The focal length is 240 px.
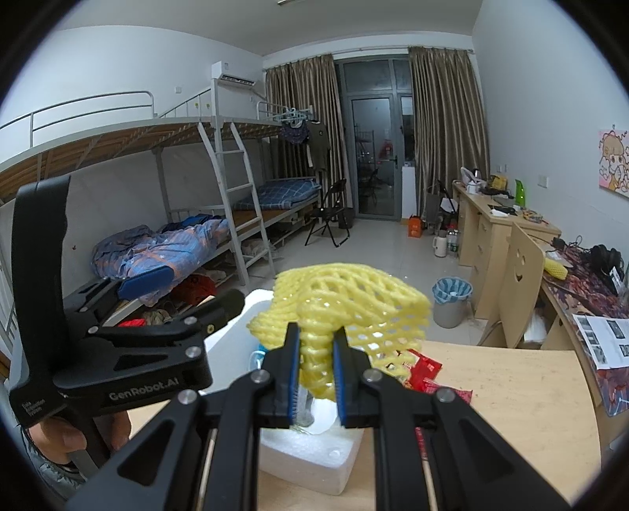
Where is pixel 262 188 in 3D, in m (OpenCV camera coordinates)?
(-0.765, -1.168, 3.353)

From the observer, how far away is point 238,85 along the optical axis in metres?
2.69

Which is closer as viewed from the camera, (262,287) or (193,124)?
(193,124)

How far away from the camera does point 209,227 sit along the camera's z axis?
5.008 ft

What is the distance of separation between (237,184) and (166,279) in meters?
3.34

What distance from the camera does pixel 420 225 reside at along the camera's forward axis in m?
2.83

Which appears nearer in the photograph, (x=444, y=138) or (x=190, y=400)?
(x=190, y=400)

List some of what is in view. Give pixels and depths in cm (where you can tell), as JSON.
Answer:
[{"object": "yellow foam net", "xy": [346, 310]}, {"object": "box", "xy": [310, 456], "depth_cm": 11.9}]

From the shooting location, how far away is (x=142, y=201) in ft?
6.24

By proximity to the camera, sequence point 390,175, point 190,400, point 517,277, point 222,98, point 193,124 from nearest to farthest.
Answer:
point 190,400 → point 517,277 → point 193,124 → point 222,98 → point 390,175

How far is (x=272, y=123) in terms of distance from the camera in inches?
87.85

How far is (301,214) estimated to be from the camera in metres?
3.26

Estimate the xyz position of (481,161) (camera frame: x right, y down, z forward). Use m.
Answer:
(2.222, -1.416, 2.411)

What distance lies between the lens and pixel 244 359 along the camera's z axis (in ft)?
0.85

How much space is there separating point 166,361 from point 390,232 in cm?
323.5

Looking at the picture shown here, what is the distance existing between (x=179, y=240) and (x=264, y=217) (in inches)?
52.97

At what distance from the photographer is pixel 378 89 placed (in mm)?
2750

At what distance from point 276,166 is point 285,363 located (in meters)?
4.08
